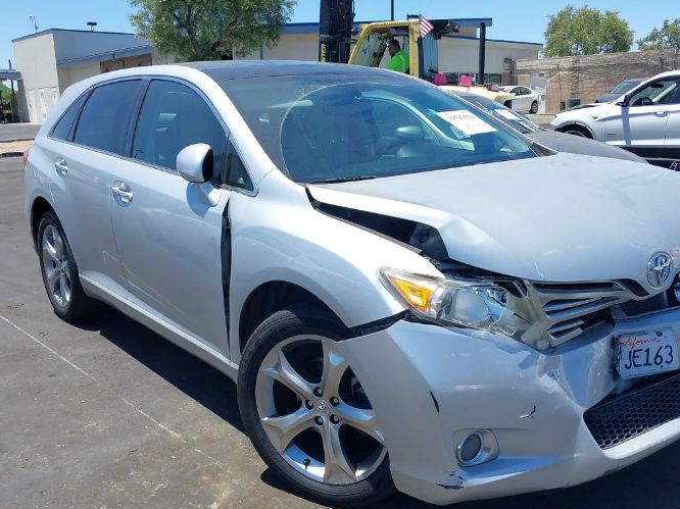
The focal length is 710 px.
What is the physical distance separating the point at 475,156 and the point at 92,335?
294 centimetres

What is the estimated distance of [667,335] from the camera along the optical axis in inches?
105

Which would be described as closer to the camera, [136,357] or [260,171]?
[260,171]

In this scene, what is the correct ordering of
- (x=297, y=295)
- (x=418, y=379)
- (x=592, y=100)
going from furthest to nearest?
(x=592, y=100) > (x=297, y=295) > (x=418, y=379)

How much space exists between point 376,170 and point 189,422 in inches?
63.2

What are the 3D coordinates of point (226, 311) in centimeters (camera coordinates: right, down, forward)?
(-52, 26, 323)

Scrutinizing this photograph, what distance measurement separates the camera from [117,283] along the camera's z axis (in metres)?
4.19

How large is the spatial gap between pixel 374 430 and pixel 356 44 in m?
11.1

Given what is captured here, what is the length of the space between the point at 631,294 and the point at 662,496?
3.06ft

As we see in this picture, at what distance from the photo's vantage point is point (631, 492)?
2.92 m

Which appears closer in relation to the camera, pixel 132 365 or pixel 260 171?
pixel 260 171

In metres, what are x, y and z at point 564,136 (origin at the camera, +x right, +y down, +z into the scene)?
(2.70, -1.42, 8.57)

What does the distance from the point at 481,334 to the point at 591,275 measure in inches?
18.2

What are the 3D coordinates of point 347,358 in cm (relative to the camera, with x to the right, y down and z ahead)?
(3, 37, 256)

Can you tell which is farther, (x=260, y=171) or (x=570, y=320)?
(x=260, y=171)

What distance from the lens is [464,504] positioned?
2904 mm

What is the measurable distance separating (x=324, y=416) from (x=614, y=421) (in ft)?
3.53

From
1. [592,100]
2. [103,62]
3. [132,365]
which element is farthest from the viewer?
[103,62]

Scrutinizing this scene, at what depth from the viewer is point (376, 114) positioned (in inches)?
148

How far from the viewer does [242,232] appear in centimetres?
308

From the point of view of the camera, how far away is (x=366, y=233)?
2.66 metres

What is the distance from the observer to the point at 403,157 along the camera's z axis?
3.51 m

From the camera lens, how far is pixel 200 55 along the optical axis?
1315 inches
